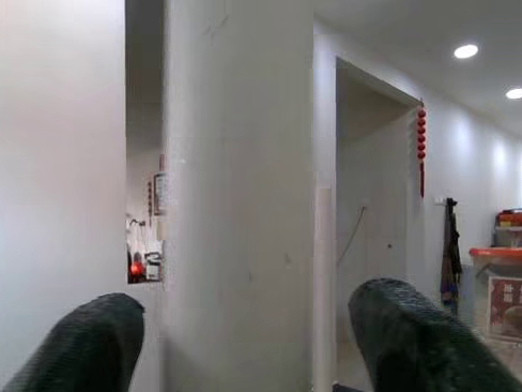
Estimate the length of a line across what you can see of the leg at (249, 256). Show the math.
Actual size ≈ 2.9 cm
Edge pixels: (168, 256), (312, 257)
Size in pixels = √((312 − 168)² + (257 − 256)²) = 144 px
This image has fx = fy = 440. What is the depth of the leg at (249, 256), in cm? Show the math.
Depth = focal length × actual size / size in pixels = 440 × 2.9 / 144 = 8.9 cm
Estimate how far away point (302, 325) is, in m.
0.084
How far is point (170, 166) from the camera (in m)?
0.091
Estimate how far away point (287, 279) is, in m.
0.083
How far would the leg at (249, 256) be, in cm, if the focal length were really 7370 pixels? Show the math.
Depth = focal length × actual size / size in pixels = 7370 × 2.9 / 144 = 148.4 cm
